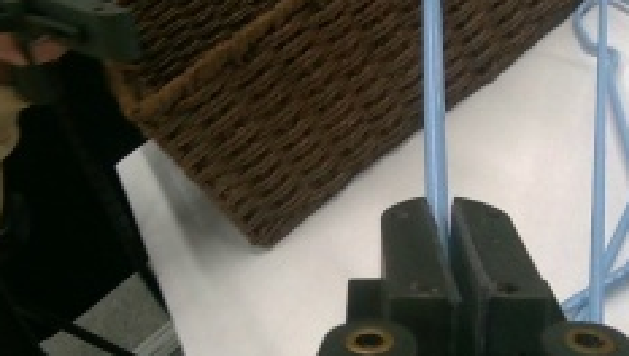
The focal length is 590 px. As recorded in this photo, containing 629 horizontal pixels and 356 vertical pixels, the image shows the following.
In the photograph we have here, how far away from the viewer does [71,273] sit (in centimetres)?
133.7

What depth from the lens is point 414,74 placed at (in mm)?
364

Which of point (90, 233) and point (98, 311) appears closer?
point (90, 233)

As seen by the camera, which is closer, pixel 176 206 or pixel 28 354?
pixel 176 206

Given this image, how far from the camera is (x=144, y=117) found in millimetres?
319

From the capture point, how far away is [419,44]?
14.07 inches

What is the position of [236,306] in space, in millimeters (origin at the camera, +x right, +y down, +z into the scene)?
(-47, 79, 361)

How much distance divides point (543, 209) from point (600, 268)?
0.049m

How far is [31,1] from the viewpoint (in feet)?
0.823

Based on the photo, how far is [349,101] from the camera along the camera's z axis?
357 mm

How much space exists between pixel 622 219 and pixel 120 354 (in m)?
1.233

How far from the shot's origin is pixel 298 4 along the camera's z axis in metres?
0.323

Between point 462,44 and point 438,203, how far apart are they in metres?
0.273

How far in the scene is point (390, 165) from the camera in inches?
14.83

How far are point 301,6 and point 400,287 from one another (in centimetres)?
26.7

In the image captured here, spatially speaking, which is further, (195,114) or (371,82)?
(371,82)

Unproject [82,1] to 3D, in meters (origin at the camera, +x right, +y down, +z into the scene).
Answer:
(-0.091, -0.070, 0.250)

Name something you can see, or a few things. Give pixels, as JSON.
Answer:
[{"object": "thin blue hanger", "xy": [433, 90]}]
